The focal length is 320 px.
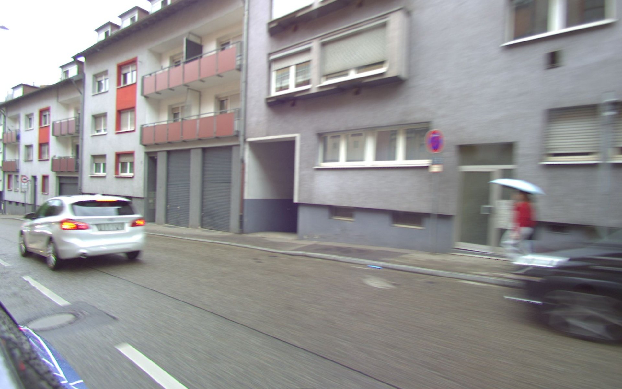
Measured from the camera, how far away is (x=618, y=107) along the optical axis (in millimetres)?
5807

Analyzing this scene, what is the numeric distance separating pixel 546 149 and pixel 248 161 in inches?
400

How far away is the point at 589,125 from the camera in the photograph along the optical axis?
676cm

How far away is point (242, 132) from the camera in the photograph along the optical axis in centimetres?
1355

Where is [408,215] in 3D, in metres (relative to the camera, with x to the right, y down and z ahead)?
(2.97, 0.62, 9.39)

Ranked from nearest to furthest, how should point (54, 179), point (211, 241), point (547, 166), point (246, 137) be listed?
1. point (547, 166)
2. point (211, 241)
3. point (246, 137)
4. point (54, 179)

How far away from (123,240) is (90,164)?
66.0ft

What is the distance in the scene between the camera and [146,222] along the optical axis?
22.8 feet

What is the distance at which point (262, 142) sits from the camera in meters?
14.1

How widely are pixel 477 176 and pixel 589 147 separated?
2.17m

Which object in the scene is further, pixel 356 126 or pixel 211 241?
pixel 211 241

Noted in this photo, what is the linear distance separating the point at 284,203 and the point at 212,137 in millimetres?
4471

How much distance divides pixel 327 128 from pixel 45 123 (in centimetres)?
2963

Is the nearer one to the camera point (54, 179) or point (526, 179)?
point (526, 179)

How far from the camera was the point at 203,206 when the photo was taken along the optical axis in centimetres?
1571

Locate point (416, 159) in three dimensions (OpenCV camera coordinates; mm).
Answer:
(3138, -950, 9232)

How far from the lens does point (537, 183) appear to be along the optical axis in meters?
6.15

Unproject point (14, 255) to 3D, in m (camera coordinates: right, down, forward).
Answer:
(-7.79, 1.62, 8.64)

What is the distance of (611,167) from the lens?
618 centimetres

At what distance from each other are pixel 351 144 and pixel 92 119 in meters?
20.6

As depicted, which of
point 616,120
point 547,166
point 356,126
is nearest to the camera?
point 616,120

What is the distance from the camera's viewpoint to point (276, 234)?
13.3 metres

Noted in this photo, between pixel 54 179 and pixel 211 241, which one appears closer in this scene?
pixel 211 241
